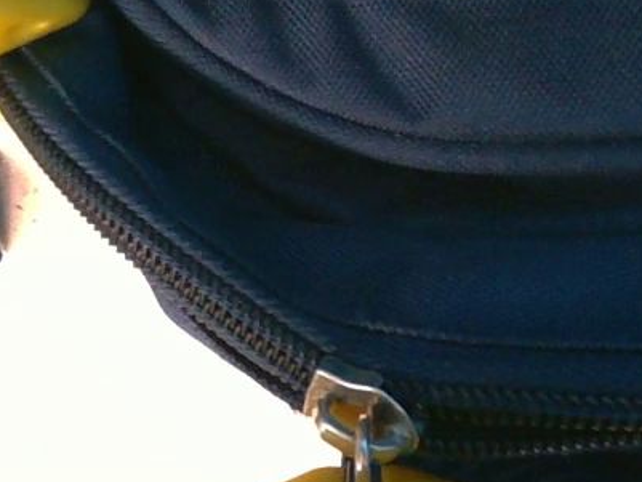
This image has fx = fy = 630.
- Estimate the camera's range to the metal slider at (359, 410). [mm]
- around 85 mm
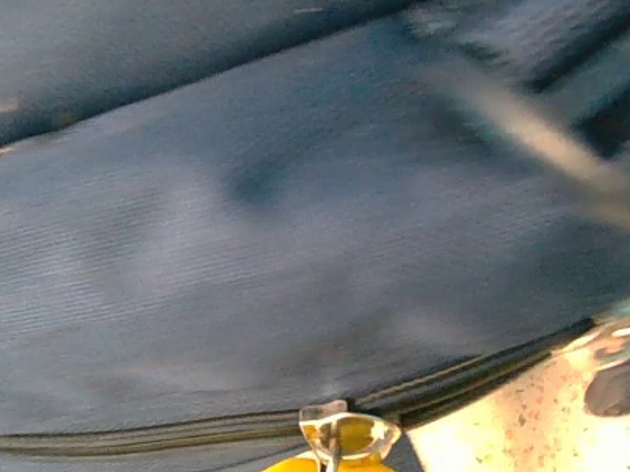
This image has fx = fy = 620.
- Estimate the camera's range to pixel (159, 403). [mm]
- around 92 mm
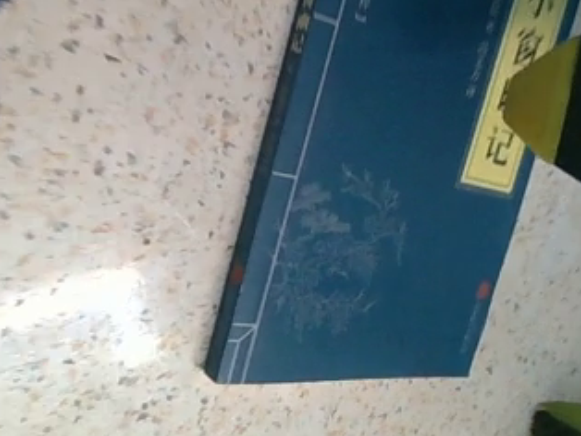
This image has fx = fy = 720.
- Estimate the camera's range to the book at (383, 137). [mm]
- around 243 mm
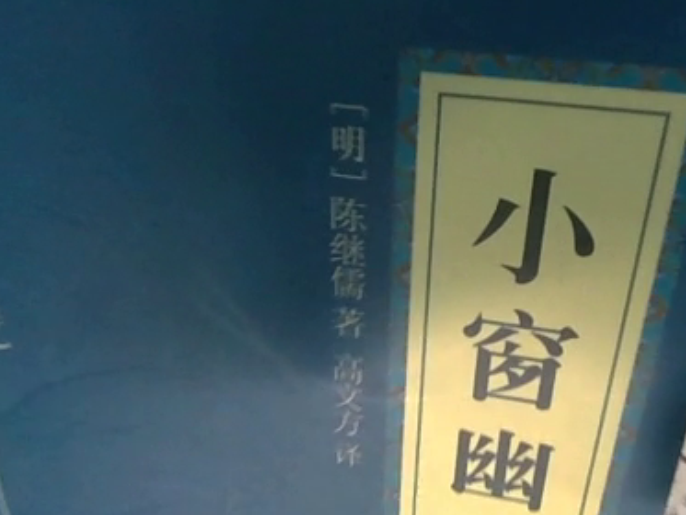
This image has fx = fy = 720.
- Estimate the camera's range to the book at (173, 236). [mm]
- around 108 mm
